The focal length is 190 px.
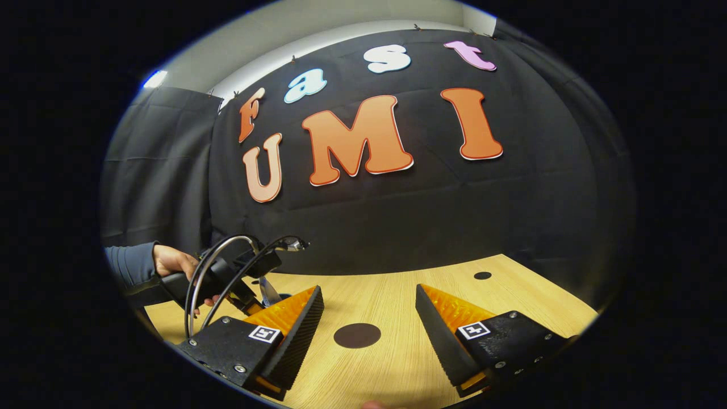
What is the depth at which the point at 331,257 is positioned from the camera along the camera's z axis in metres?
0.670

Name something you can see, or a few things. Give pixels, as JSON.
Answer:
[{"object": "grey sleeve", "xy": [130, 264]}]

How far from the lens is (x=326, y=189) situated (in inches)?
24.87

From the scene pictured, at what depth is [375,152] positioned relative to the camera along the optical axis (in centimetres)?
55.4

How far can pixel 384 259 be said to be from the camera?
2.011 ft

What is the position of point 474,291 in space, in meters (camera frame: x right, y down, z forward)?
(0.260, 0.221, 0.338)

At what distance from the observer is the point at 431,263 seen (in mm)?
569

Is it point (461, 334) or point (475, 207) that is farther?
point (475, 207)

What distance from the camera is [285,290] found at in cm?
54.6

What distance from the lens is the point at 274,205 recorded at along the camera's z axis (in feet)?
2.382

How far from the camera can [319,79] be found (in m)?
0.602

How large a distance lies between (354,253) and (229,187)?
0.824m

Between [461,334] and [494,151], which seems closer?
[461,334]

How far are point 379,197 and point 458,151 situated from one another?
30.6 cm

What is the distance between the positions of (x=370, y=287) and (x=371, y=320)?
0.188 metres

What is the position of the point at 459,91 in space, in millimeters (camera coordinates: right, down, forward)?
(330, -477, 446)

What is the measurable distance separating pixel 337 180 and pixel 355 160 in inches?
3.98

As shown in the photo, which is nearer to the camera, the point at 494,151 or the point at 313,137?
the point at 494,151
